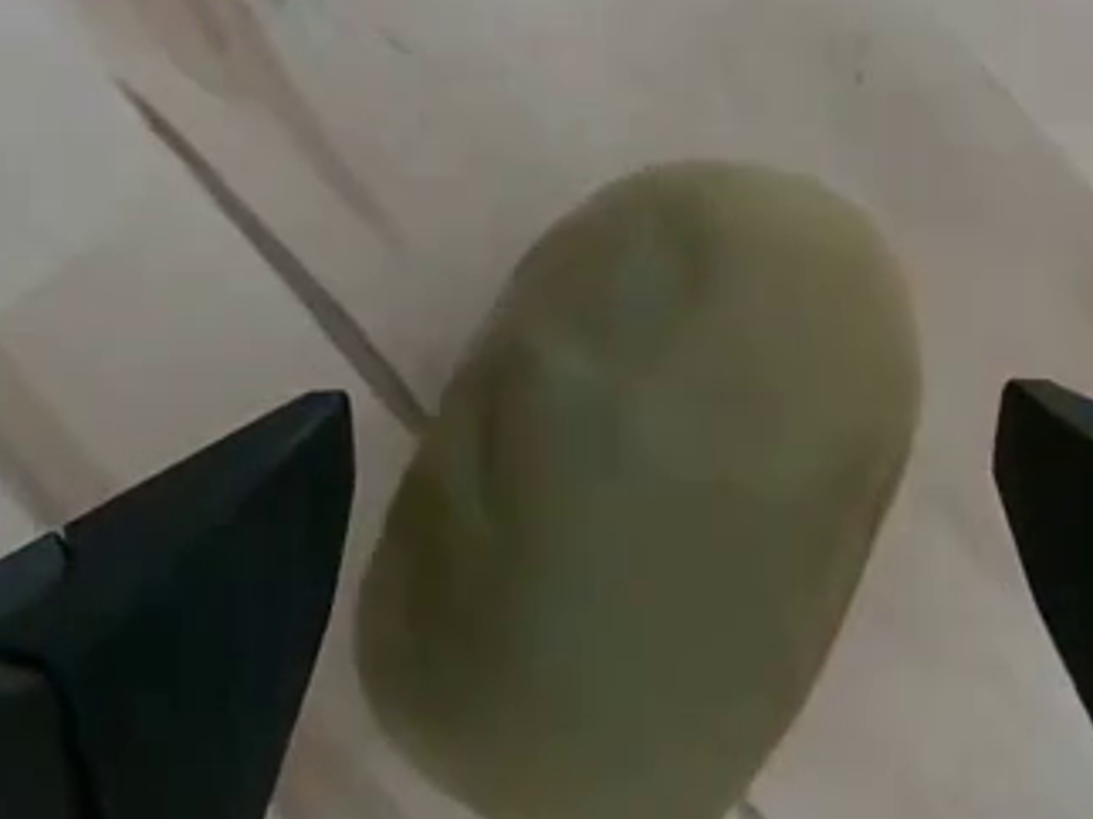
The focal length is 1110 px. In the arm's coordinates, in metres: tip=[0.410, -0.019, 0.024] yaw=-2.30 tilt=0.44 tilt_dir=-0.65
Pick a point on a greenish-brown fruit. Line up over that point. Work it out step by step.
Greenish-brown fruit: at (644, 489)
Where the gripper would land: (703, 443)
Gap right in the picture ≈ -0.006 m
Gap up in the picture ≈ -0.003 m
Picture right, in the arm's axes = (cos(yaw), sin(yaw)) = (cos(-2.30), sin(-2.30)) = (-0.666, -0.746)
Picture up, in the arm's axes = (-sin(yaw), cos(yaw)) = (0.746, -0.666)
Move = gap right × picture right + gap up × picture up = -0.006 × (-0.666, -0.746) + (-0.003) × (0.746, -0.666) = (0.002, 0.006) m
Goal = tip + move = (0.410, -0.019) + (0.002, 0.006) = (0.412, -0.013) m
Length of the move = √(0.002² + 0.006²) = 0.006 m
Lined up to begin with (within 0.02 m)? 0.006 < 0.02, so yes
